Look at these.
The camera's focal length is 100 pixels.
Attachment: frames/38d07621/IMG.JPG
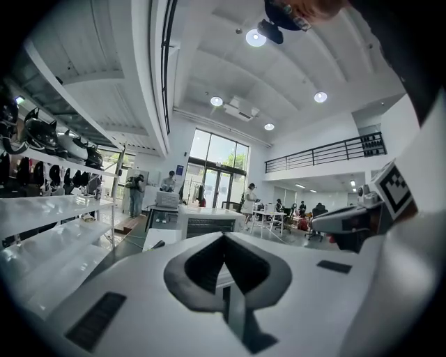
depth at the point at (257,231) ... 11 ft.
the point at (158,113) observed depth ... 6 ft.
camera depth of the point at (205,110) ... 16 ft.
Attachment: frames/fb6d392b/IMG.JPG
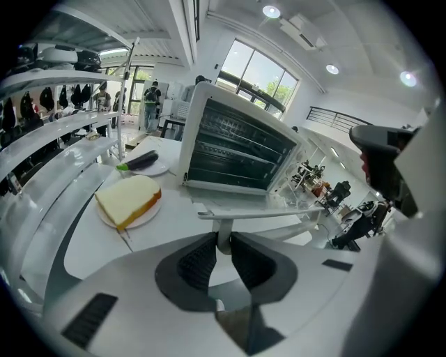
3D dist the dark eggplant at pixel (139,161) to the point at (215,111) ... 1 ft.
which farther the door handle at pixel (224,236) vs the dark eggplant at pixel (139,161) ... The dark eggplant.
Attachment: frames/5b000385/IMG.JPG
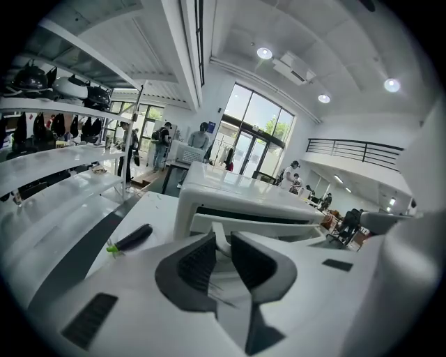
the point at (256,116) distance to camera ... 14 ft.
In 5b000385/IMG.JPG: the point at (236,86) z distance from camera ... 13 ft.
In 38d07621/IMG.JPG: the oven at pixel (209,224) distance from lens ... 2 ft.
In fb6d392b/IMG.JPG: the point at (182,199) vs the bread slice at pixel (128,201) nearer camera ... The bread slice at pixel (128,201).
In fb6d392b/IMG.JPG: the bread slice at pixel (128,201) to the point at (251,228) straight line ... 1 ft.
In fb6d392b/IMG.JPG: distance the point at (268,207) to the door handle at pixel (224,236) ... 1 ft.
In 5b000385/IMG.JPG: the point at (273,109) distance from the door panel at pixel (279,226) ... 20 ft.
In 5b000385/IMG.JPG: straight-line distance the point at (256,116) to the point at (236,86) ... 6 ft.
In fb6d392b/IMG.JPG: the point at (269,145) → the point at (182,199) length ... 1 ft.
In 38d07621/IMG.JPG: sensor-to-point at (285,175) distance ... 17 ft.
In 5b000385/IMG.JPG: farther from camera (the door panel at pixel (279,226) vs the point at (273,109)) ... The point at (273,109).
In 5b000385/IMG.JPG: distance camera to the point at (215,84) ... 12 ft.
